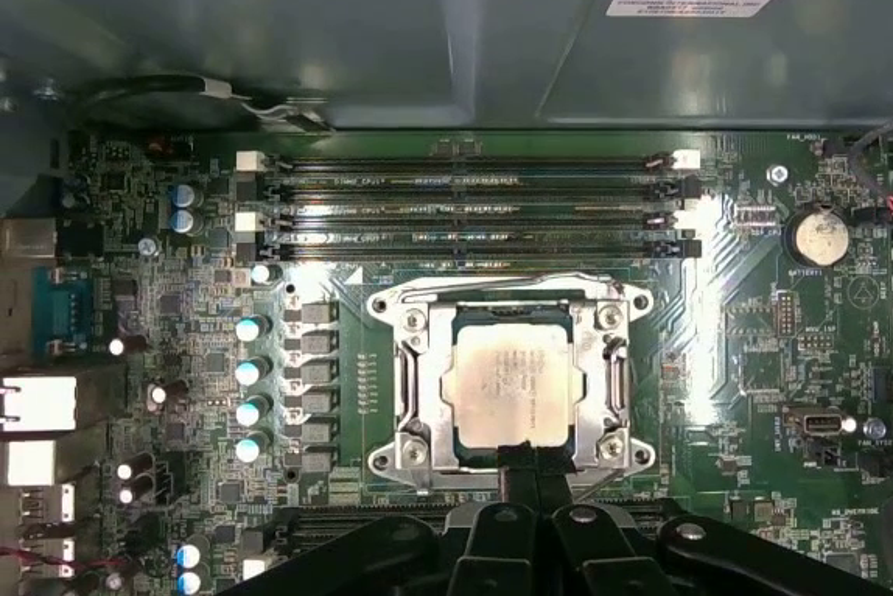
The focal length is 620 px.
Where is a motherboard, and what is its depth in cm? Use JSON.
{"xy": [302, 330], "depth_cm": 22.2}
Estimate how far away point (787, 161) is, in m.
0.231
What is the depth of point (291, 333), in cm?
22.2
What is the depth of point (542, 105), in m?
0.198
